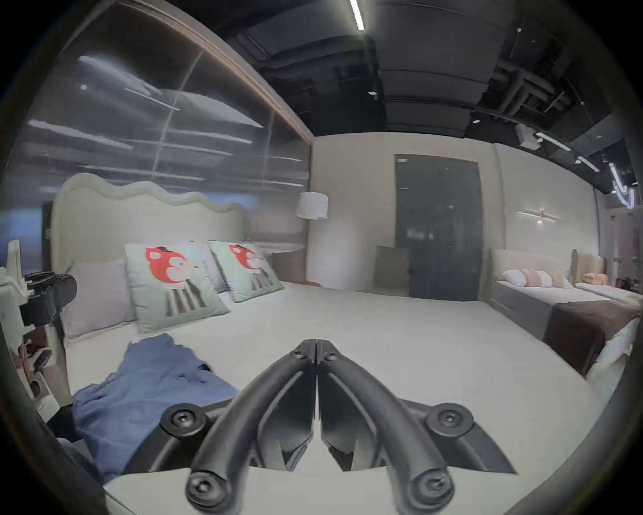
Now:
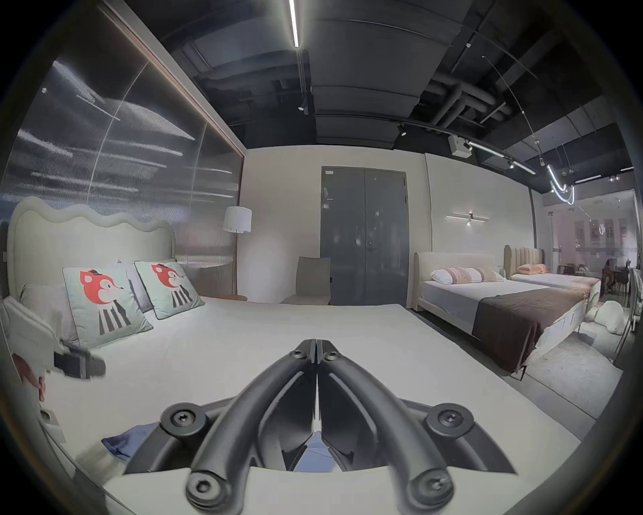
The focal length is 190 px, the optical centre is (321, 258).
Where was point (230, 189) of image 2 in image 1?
[299, 178]
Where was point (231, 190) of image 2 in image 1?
[300, 179]
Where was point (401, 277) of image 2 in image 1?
[473, 274]
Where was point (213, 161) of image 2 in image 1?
[282, 149]
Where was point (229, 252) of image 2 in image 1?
[300, 239]
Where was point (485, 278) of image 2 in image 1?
[555, 283]
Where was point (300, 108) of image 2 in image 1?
[371, 92]
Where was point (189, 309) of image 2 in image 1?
[268, 293]
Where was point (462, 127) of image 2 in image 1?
[527, 117]
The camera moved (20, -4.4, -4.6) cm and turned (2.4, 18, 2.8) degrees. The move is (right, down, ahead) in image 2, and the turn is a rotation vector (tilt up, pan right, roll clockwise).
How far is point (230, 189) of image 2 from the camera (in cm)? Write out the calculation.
Same point in image 1: (299, 178)
Lens distortion: too large to triangulate
Depth by eye ≈ 264.8 cm
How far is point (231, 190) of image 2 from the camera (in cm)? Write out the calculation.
Same point in image 1: (300, 179)
Lens distortion: too large to triangulate
Depth by eye ≈ 266.8 cm
